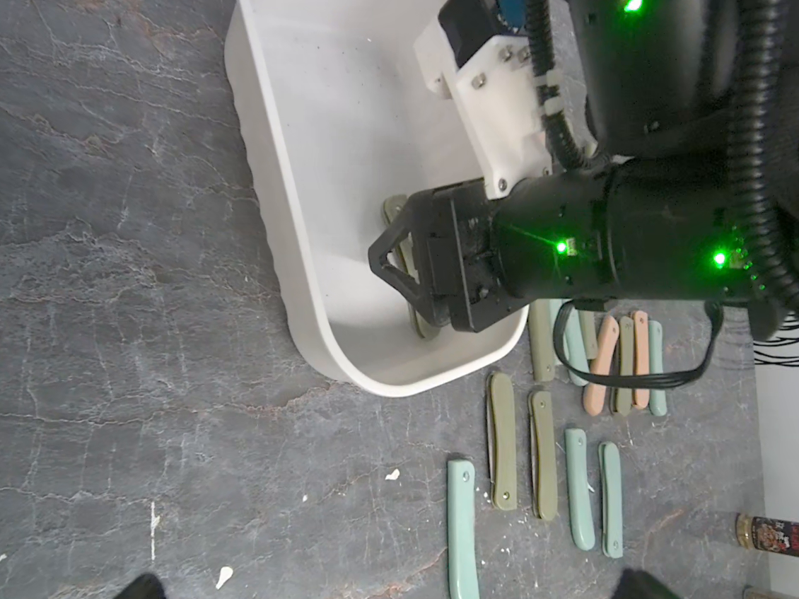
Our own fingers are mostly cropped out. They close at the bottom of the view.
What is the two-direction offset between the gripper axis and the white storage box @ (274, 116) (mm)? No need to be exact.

left 54 mm and up 69 mm

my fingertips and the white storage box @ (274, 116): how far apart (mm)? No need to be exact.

200 mm

